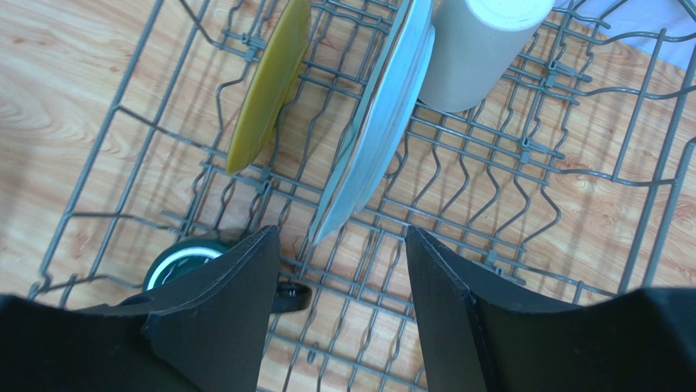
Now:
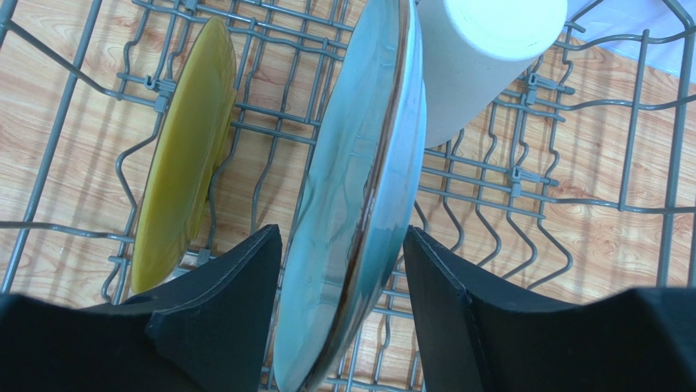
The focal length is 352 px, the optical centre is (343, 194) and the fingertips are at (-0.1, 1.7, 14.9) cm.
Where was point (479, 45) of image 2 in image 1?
[482, 17]
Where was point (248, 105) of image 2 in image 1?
[313, 63]
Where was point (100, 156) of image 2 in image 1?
[202, 90]
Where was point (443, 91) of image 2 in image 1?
[461, 55]
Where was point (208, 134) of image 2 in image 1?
[281, 82]
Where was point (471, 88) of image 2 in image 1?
[481, 55]
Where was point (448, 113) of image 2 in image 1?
[467, 76]
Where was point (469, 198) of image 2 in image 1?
[483, 159]
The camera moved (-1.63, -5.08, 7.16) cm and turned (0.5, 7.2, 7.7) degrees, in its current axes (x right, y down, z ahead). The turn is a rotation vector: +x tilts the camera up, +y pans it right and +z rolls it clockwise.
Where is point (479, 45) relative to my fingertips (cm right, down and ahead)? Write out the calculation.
In image 1: (482, 17)
Lens distortion: small
With the camera's turn undone = (482, 17) rotated by (-0.5, -7.2, -7.7) degrees = (409, 14)
Parallax in x = 409 − 479 = -70 px
Pixels from centre = 409 − 343 = 66 px
Depth = (focal length × move right − pixels from centre × move ahead) ÷ parallax = (352 × (-1.63) − 66 × 7.16) ÷ (-70) = (-573.76 − 472.56) ÷ (-70) = -1046.32 ÷ (-70) = 14.9 cm
Right of the camera = (x − centre x) × depth ÷ focal length = (479 − 343) × 14.9 ÷ 352 = 5.8 cm
Down from the camera = (y − centre y) × depth ÷ focal length = (45 − 194) × 14.9 ÷ 352 = -6.3 cm
Offset = (right, down, depth) − fingertips = (5.8, -6.3, 14.9) − (-0.1, 1.7, 14.9) = (5.9, -8.0, 0.0) cm
Would the fingertips close on that exact spot? no
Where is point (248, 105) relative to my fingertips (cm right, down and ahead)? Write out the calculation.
In image 1: (313, 63)
Lens distortion: small
With the camera's turn undone = (313, 63) rotated by (-0.5, -7.2, -7.7) degrees = (250, 72)
Parallax in y = 72 − 105 = -33 px
Pixels from centre = 72 − 194 = -122 px
Depth = (focal length × move down − pixels from centre × move ahead) ÷ parallax = (352 × (-5.08) − (-122) × 7.16) ÷ (-33) = (-1788.16 − (-873.52)) ÷ (-33) = -914.64 ÷ (-33) = 27.7 cm
Right of the camera = (x − centre x) × depth ÷ focal length = (248 − 343) × 27.7 ÷ 352 = -7.5 cm
Down from the camera = (y − centre y) × depth ÷ focal length = (105 − 194) × 27.7 ÷ 352 = -7.0 cm
Offset = (right, down, depth) − fingertips = (-7.5, -7.0, 27.7) − (-0.1, 1.7, 14.9) = (-7.4, -8.7, 12.8) cm
Would the fingertips close on that exact spot? no
